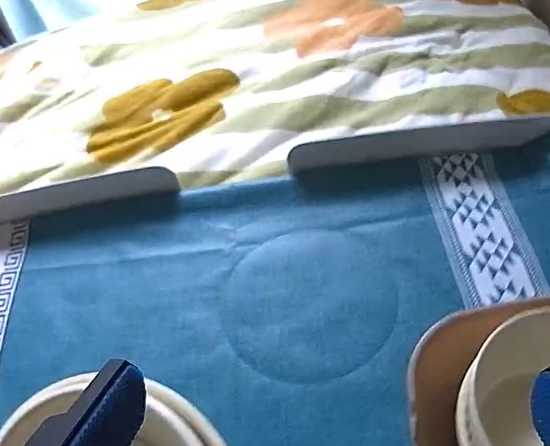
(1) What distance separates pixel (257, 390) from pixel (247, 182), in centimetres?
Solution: 18.9 cm
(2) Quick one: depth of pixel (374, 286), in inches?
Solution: 13.6 in
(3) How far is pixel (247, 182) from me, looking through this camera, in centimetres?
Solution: 42.7 cm
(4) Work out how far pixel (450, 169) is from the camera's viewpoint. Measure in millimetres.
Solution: 403 mm
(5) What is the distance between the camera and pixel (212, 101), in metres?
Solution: 0.832 m
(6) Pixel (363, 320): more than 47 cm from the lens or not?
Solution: no
